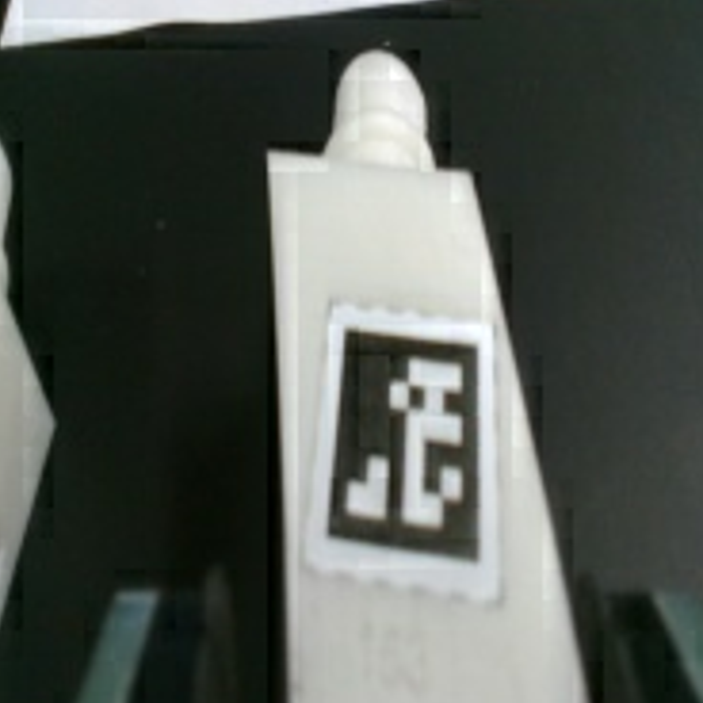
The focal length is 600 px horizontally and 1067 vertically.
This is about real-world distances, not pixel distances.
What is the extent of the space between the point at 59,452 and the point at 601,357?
11.5 centimetres

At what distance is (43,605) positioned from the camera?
0.12m

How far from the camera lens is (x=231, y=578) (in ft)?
0.38

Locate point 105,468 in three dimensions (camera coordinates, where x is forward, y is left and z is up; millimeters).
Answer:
(125, 50, -13)

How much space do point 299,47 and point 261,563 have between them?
0.09 meters

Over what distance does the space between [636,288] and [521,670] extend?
9.0cm

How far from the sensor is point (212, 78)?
0.17 m

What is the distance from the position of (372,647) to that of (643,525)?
0.07m

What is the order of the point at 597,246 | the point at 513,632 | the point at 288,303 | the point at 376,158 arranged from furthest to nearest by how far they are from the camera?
the point at 597,246 → the point at 376,158 → the point at 288,303 → the point at 513,632

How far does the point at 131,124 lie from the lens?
0.16 meters

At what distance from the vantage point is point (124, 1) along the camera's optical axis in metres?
0.18

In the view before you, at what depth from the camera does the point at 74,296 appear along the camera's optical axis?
141 mm

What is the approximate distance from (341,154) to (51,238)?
7.7 cm

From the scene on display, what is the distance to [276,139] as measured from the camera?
0.520 ft

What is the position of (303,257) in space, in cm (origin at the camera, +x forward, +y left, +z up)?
(9.7, 0.8, 0.8)

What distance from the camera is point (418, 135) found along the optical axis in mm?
123

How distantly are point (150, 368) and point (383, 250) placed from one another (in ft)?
0.20

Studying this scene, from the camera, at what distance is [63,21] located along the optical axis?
0.18 meters

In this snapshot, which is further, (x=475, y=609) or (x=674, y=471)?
(x=674, y=471)

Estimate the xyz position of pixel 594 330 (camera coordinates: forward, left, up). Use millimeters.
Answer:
(133, -54, 3)

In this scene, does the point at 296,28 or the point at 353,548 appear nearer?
the point at 353,548

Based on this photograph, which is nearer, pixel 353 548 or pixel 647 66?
pixel 353 548

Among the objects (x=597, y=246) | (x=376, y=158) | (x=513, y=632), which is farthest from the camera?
(x=597, y=246)
